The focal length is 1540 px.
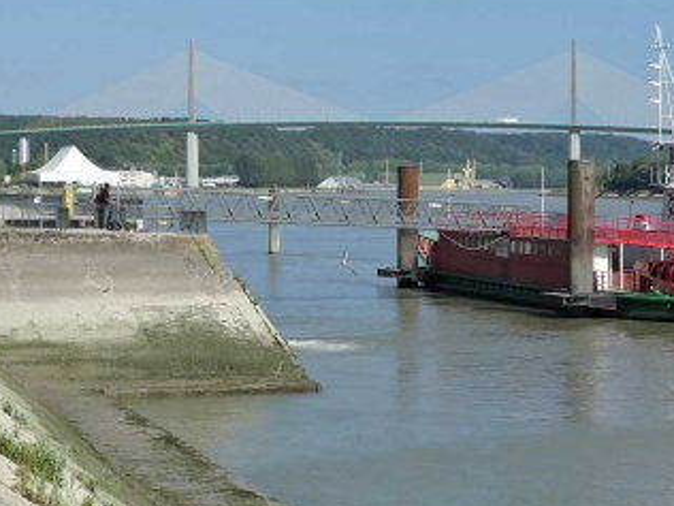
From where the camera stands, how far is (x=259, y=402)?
2778 centimetres

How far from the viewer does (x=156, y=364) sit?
2925 centimetres

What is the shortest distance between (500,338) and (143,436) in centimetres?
1975

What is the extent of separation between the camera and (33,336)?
2990 centimetres

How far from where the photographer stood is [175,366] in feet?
95.6

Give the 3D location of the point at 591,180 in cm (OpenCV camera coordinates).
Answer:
(743, -212, 4463)

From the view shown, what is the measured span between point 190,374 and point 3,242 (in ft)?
19.4

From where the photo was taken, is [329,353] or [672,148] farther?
[672,148]

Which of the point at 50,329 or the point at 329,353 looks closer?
the point at 50,329

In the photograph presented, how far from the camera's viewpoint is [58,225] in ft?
134

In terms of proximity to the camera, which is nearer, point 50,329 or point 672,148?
point 50,329

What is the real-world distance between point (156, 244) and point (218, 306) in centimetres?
250

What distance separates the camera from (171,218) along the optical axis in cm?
4467

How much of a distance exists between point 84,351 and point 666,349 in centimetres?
1561

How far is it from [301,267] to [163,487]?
170 feet

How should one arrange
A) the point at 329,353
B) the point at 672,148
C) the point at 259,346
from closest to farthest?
the point at 259,346 < the point at 329,353 < the point at 672,148

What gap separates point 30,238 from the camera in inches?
1291

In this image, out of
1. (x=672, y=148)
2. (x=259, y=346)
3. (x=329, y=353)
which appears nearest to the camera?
(x=259, y=346)

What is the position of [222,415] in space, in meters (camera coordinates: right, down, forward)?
(-1.94, 2.76, 26.34)

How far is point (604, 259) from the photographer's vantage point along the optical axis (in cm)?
4792

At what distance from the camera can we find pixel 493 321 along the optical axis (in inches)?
1810

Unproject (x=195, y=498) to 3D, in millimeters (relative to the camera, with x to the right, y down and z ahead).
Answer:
(-1689, 2932, 18462)

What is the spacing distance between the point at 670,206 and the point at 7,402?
35.7 m
